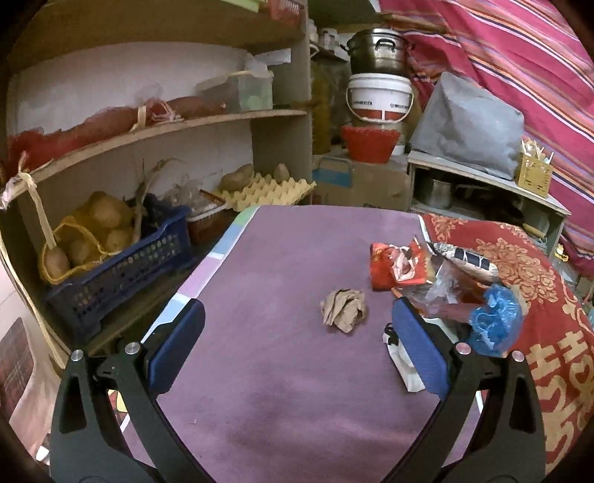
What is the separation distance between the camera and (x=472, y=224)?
15.72 inches

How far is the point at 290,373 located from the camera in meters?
0.186

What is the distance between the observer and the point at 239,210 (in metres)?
0.646

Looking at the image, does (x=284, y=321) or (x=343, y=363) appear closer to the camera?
(x=343, y=363)

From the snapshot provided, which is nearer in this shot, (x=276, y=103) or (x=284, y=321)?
(x=284, y=321)

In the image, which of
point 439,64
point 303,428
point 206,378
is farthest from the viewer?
point 439,64

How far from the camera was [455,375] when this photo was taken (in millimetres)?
51

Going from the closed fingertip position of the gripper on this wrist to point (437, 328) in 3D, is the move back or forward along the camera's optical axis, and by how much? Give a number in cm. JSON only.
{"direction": "back", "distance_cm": 5.5}

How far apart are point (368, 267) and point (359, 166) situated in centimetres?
50.9

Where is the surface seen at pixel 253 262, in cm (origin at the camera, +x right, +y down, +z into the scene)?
(-6.6, 3.8, 33.8)

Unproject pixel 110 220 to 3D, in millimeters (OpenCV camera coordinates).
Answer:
(-360, -31, 333)

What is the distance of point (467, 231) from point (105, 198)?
75.1cm

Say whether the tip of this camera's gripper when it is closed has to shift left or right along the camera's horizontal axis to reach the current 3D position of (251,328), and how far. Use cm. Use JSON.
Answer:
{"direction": "left", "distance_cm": 5.0}

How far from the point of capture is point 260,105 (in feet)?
1.895

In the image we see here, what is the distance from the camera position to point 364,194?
2.452 feet

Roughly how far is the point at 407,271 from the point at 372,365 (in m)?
0.110

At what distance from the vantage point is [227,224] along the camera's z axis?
55.9 centimetres

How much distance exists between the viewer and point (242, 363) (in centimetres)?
19.6

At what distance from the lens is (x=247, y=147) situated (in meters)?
0.856

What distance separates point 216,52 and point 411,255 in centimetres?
82.2

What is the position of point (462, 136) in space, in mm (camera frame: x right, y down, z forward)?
(634, -386, 652)

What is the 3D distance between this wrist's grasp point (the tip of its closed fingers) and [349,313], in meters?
0.112

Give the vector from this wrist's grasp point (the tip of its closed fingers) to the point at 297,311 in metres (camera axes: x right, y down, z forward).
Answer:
(0.001, 0.051, 0.124)

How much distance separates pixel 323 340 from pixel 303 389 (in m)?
0.059

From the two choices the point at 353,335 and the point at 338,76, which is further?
the point at 338,76

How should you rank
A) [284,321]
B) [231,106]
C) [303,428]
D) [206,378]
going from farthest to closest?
[231,106]
[284,321]
[206,378]
[303,428]

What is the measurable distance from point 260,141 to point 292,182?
228mm
